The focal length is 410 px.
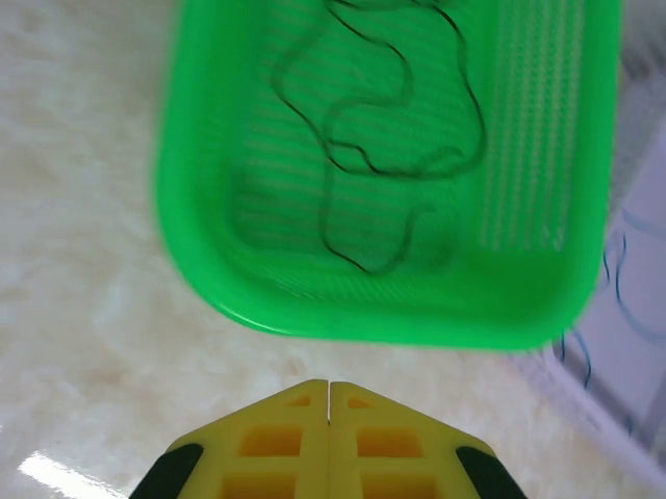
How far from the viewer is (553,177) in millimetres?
276

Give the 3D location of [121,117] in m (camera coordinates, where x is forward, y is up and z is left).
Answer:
(0.249, 0.083, 0.126)

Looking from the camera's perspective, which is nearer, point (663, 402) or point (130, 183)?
point (130, 183)

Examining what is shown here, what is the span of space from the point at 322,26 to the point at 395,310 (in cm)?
21.4

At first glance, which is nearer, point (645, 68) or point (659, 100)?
point (659, 100)

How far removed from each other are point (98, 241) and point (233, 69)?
0.138 metres

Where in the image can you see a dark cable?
(416, 175)

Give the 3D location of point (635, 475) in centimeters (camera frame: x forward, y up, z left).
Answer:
(40.8, -22.4, -31.1)

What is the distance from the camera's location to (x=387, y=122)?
1.023ft

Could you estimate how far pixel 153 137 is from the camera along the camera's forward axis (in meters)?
0.256

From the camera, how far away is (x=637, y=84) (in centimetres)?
39.8

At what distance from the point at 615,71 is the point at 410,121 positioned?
136mm

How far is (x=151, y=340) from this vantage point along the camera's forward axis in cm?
25.2

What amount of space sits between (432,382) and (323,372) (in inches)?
3.71

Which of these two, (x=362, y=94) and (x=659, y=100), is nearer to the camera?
(x=362, y=94)

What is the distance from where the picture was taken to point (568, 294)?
25.4 centimetres

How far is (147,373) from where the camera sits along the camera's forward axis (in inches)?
9.87

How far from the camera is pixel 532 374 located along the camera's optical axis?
323 mm
